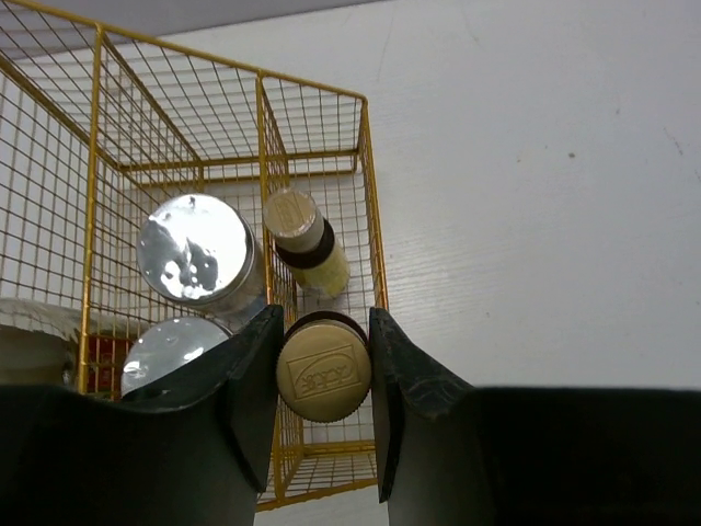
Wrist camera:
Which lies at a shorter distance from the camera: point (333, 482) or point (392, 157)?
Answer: point (333, 482)
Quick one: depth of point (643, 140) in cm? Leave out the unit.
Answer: 43.6
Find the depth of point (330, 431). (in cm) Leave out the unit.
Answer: 37.1
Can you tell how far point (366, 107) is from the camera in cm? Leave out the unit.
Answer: 31.4
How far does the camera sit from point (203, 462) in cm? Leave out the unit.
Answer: 6.5
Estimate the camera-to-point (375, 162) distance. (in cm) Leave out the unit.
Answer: 42.8
